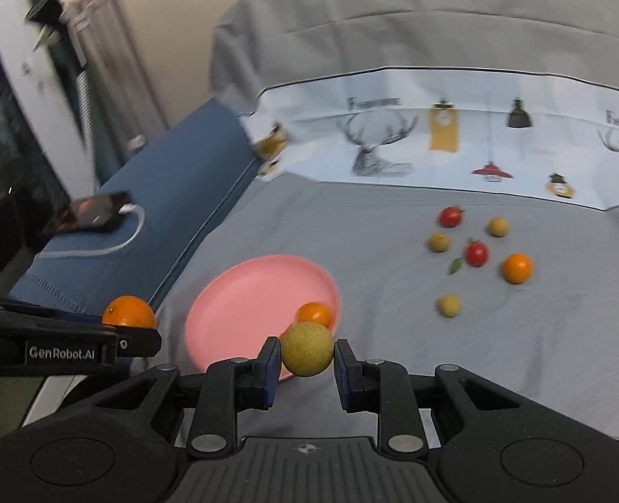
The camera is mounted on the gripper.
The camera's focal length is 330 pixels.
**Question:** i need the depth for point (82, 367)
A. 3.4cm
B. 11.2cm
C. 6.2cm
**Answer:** B

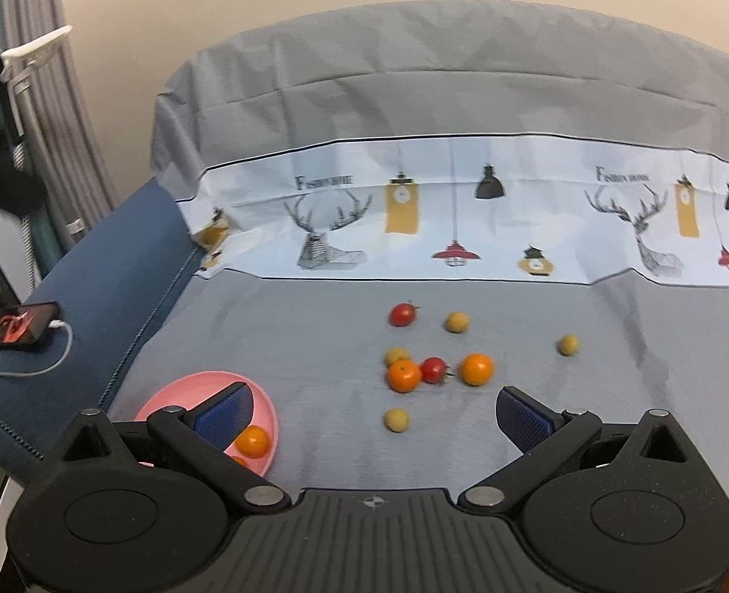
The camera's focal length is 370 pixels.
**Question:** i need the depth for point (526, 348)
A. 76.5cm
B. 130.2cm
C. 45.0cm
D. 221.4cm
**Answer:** C

